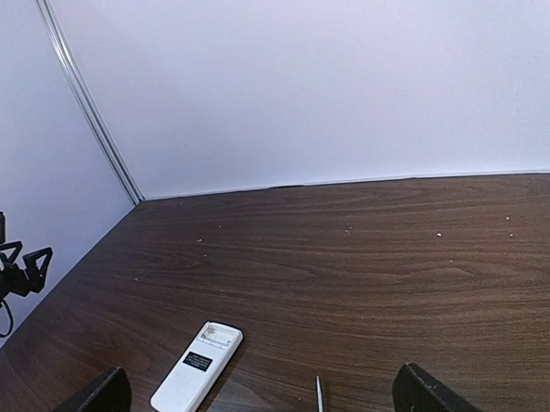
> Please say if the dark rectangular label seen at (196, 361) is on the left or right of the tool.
left
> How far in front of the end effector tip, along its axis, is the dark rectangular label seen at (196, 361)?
17 cm
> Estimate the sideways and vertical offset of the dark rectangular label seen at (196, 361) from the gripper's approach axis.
7 cm to the left, 19 cm down
